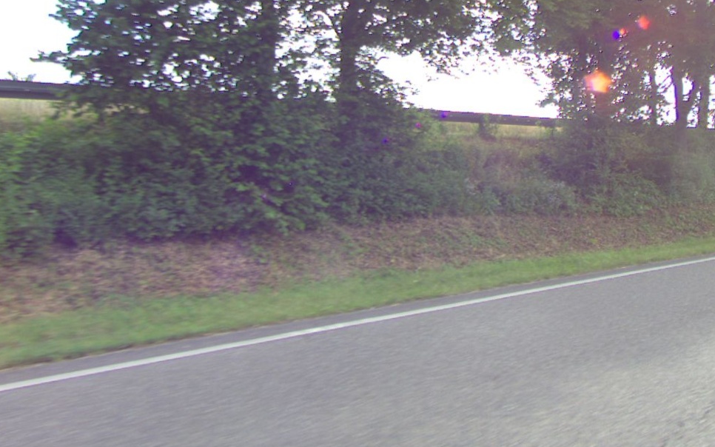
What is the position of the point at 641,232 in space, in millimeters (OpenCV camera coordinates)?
(7355, 185, 19635)

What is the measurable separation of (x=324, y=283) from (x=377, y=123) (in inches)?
200

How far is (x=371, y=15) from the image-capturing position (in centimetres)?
1308

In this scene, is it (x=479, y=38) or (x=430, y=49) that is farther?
(x=479, y=38)

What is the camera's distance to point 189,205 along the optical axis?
10.7 m

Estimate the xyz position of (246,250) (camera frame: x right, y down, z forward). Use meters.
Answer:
(-1.73, 0.40, 11.33)

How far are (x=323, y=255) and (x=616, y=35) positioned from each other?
12635mm

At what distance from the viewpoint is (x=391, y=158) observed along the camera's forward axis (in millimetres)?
14378

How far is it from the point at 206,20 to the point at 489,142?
988 cm

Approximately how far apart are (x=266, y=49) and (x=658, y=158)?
16416 millimetres

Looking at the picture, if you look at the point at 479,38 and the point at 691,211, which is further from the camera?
the point at 691,211

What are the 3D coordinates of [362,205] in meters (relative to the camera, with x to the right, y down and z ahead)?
(0.08, -0.34, 13.95)

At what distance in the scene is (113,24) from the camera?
10.2 metres

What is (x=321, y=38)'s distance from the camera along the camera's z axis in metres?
14.9

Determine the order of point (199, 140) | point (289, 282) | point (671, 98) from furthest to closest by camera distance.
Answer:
point (671, 98) > point (199, 140) > point (289, 282)

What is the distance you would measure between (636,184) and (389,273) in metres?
13.9

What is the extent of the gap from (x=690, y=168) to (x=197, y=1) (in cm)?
1839

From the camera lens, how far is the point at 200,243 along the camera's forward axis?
11.0 metres

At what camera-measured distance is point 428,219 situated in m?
14.9

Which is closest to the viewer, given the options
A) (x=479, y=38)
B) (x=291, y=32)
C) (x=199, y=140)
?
(x=199, y=140)

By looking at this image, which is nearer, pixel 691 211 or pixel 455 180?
pixel 455 180

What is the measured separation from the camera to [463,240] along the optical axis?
580 inches

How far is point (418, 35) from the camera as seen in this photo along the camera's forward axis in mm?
15737
